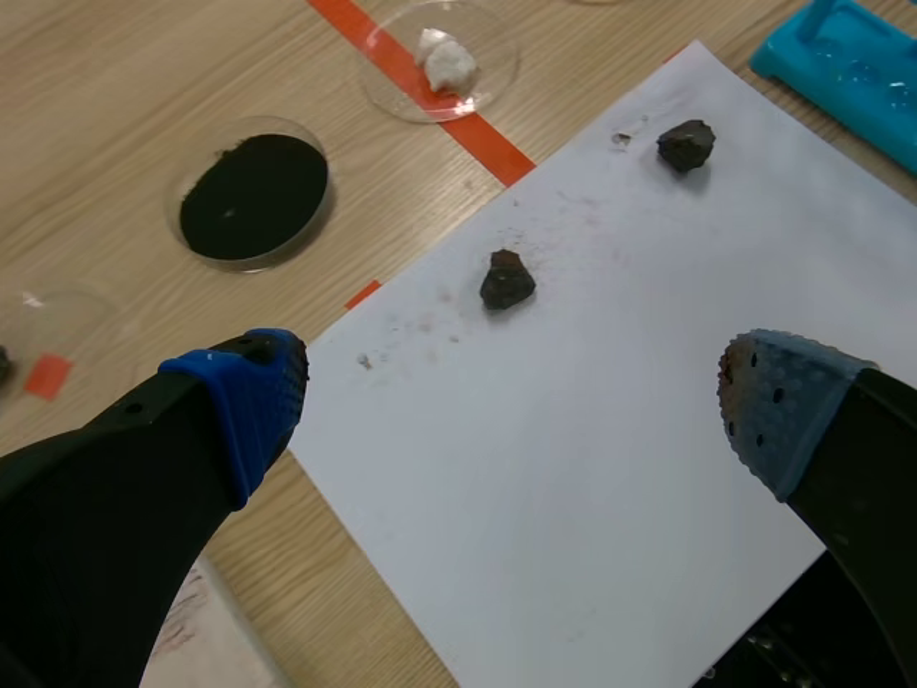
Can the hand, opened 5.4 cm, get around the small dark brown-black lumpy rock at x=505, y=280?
Yes.

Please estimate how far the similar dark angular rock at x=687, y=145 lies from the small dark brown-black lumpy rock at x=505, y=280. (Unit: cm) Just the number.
11.3

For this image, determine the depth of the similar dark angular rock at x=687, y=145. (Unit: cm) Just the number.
27.2

